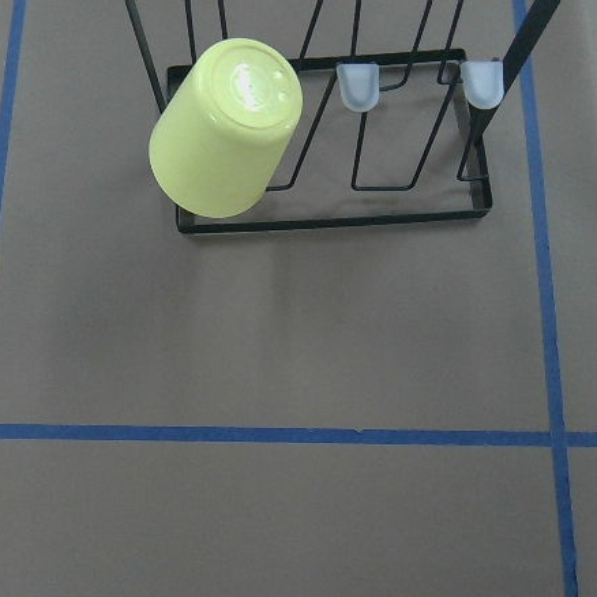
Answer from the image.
Q1. Could a parallel gripper set to 3.6 centimetres close around the cup at [222, 132]? (Y/N)
A1. N

Q2. Find the depth of the cup at [222, 132]. Give it in cm.
A2. 30.7

Q3. Please, the length of the cup at [222, 132], in cm?
A3. 10.1

